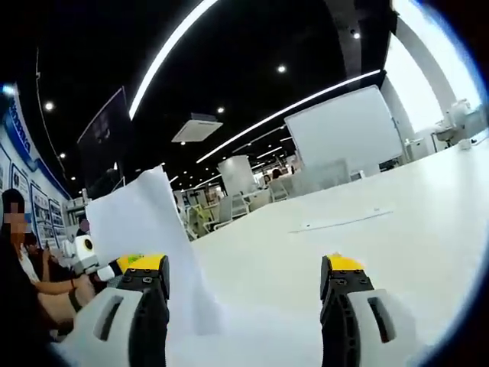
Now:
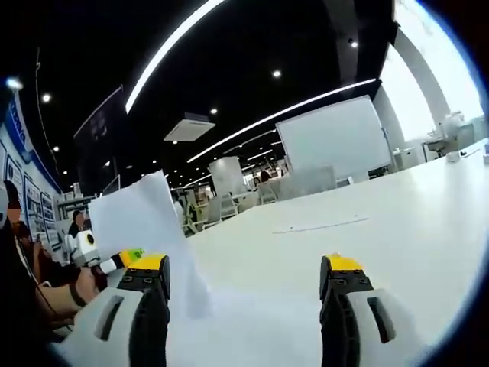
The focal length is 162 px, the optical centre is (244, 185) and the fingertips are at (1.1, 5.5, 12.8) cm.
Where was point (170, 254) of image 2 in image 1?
[170, 256]
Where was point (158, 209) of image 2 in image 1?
[159, 209]
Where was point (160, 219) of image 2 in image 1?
[161, 219]
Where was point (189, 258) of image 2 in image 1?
[194, 263]
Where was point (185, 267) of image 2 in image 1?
[188, 273]
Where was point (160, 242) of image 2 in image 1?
[161, 245]
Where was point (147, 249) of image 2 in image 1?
[147, 252]
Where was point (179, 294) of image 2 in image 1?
[182, 304]
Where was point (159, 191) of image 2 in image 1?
[159, 188]
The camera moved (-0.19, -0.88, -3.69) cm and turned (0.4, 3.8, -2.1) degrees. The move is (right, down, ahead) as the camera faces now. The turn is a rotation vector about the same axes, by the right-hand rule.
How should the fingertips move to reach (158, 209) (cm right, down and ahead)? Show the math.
Match in image 1: (159, 209)
Lens distortion: large, but it mostly cancels out here
Without the rotation = (159, 209) rotated by (-0.4, -3.8, 2.1) degrees = (144, 208)
Parallax in x = 144 − 158 = -14 px
Pixels from centre = 144 − 244 = -100 px
Depth = (focal length × move right − pixels from centre × move ahead) ÷ parallax = (162 × (-0.19) − (-100) × (-3.69)) ÷ (-14) = (-30.78 − 369) ÷ (-14) = -399.78 ÷ (-14) = 28.6 cm
Right of the camera ≈ -17.2 cm
Down from the camera ≈ 4.8 cm
From the fingertips = (right, down, depth) − fingertips = (-17.2, 4.8, 28.6) − (1.1, 5.5, 12.8) = (-18.3, -0.7, 15.8) cm
Between the fingers? no
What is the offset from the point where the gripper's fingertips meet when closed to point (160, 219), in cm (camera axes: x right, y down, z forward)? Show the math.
Match in image 1: (161, 219)
Lens distortion: too large to triangulate
Depth ≈ 28.4 cm
Right of the camera ≈ -16.8 cm
Down from the camera ≈ 6.6 cm
From the fingertips = (right, down, depth) − fingertips = (-16.8, 6.6, 28.4) − (1.1, 5.5, 12.8) = (-17.9, 1.1, 15.6) cm
Between the fingers? no
